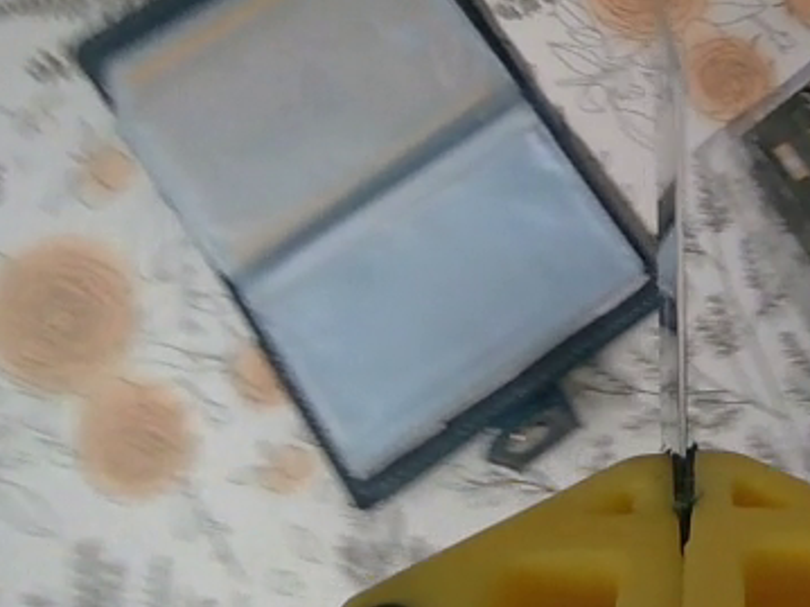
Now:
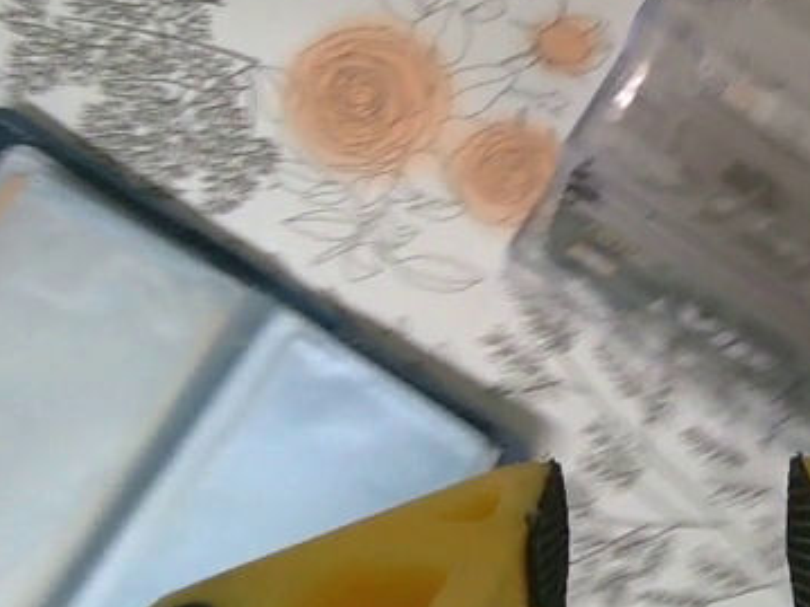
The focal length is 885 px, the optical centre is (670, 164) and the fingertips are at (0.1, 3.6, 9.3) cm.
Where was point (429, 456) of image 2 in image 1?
[598, 259]
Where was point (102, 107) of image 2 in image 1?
out of view
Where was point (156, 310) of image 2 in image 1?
[444, 64]
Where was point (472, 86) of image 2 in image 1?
[726, 3]
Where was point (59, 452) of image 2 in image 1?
[337, 138]
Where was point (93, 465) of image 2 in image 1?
[356, 157]
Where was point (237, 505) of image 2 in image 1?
[444, 232]
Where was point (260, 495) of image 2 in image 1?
[463, 233]
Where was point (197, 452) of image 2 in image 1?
[430, 181]
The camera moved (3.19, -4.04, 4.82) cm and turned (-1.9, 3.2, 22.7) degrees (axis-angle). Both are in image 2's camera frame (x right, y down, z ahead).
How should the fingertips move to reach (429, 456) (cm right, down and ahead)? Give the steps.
Same point in image 1: (598, 259)
Lens distortion: small
With the camera's turn undone = (598, 259) rotated by (1.9, -3.2, -22.7) degrees = (586, 261)
Parallax in y = 261 - 456 = -195 px
Pixels from centre = 261 - 164 = 97 px
Depth = (focal length * move down - pixels from centre * move ahead) / parallax = (885 * (-4.04) - 97 * 4.82) / (-195) = (-3575.4 - 467.54) / (-195) = -4042.94 / (-195) = 20.7 cm
Right of the camera = (x - centre x) * depth / focal length = (429 - 670) * 20.7 / 885 = -5.6 cm
Down from the camera = (y - centre y) * depth / focal length = (456 - 164) * 20.7 / 885 = 6.8 cm
Offset = (right, down, depth) - fingertips = (-5.6, 6.8, 20.7) - (0.1, 3.6, 9.3) = (-5.7, 3.2, 11.4) cm
Is that point where the fingertips would close? no
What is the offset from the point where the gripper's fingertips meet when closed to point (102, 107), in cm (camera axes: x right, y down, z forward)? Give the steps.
Same point in image 1: out of view, so can't triangulate
Estimated depth ≈ 22.0 cm
Right of the camera ≈ -14.3 cm
Down from the camera ≈ -1.4 cm
Offset = (right, down, depth) - fingertips = (-14.3, -1.4, 22.0) - (0.1, 3.6, 9.3) = (-14.4, -5.0, 12.7) cm
Is that point where the fingertips would close? no
